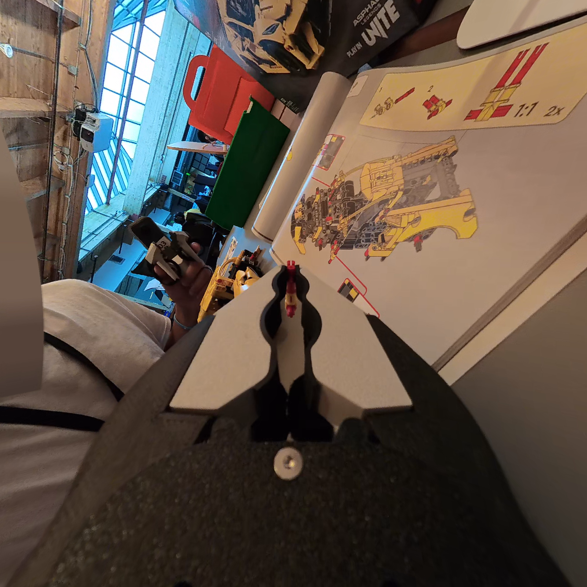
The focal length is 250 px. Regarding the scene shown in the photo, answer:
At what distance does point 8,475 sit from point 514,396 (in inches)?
16.44

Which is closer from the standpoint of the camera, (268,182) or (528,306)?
(528,306)

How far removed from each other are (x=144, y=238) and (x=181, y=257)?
91 mm

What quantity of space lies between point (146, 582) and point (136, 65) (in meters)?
7.32

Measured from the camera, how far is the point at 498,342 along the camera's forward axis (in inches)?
3.54

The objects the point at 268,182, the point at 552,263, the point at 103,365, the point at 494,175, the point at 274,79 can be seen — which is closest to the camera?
the point at 552,263

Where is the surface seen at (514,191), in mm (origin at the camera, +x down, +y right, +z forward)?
(-42, 91, 101)

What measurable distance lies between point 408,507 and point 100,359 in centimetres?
45.1

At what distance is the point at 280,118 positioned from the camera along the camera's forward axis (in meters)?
0.75

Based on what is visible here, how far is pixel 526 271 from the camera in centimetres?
8.9

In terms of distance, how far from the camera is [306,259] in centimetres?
23.9

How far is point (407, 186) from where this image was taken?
0.518 feet

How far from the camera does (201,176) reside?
10.437 feet

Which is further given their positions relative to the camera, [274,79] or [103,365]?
[274,79]

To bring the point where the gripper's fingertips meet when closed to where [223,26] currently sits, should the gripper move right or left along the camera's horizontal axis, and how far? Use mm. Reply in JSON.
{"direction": "left", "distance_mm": 107}

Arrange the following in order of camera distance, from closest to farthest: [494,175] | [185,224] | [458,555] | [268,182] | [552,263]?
[458,555]
[552,263]
[494,175]
[268,182]
[185,224]

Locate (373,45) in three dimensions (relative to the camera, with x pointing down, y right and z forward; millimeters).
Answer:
(-256, 82, 254)

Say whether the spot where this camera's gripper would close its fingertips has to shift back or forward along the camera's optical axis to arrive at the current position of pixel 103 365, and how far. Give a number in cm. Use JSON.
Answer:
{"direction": "forward", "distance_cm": 21.4}

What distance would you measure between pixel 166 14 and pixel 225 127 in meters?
6.52

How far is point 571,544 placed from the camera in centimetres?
6.3

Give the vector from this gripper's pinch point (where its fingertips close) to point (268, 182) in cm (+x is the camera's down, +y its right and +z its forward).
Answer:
(-24.2, -5.7, 42.2)

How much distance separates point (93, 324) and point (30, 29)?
17.805 feet

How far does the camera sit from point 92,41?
12.270 ft

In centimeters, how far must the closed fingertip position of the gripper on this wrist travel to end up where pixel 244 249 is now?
43.8

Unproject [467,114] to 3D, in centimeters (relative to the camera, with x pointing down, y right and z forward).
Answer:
(-9.8, 9.6, 13.5)

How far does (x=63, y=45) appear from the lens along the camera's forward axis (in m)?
3.65

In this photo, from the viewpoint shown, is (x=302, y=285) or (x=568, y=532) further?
(x=302, y=285)
